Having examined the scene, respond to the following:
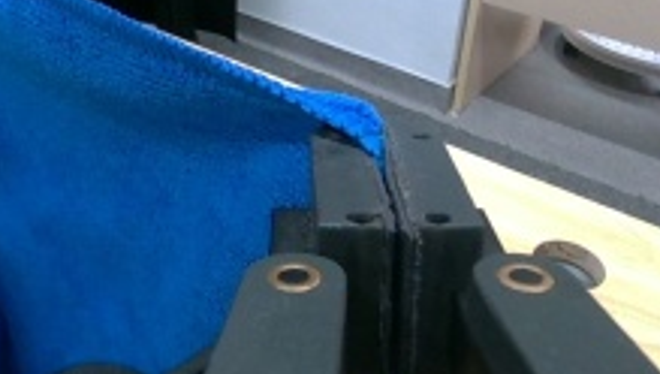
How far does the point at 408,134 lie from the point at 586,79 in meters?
2.01

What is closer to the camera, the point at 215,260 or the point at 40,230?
the point at 215,260

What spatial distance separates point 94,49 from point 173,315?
77 millimetres

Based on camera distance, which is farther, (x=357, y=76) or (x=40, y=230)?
(x=357, y=76)

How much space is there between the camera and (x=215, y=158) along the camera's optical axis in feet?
0.51

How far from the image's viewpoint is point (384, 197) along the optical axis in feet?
0.29

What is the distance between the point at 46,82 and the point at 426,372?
137mm

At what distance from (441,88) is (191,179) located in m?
1.64

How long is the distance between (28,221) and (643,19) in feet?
4.83

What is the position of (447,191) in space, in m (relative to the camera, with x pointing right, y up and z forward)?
(0.015, 0.000, 0.088)

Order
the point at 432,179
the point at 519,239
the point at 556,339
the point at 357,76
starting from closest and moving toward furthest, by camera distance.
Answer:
1. the point at 556,339
2. the point at 432,179
3. the point at 519,239
4. the point at 357,76

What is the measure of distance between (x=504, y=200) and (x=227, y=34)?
1.61 metres

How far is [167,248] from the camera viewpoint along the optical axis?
0.18 metres

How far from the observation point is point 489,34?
1.73m

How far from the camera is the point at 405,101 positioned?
5.914 ft

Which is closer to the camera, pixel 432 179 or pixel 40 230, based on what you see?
pixel 432 179

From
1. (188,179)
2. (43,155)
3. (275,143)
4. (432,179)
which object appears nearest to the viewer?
(432,179)

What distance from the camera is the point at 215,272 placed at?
172 millimetres

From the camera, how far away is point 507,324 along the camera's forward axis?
0.06m

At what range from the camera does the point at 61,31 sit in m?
0.16

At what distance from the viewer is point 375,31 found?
70.58 inches

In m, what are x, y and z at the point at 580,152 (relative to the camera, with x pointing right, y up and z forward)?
(0.620, 0.089, 1.641)

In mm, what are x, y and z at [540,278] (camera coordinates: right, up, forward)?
(23, -10, 72)
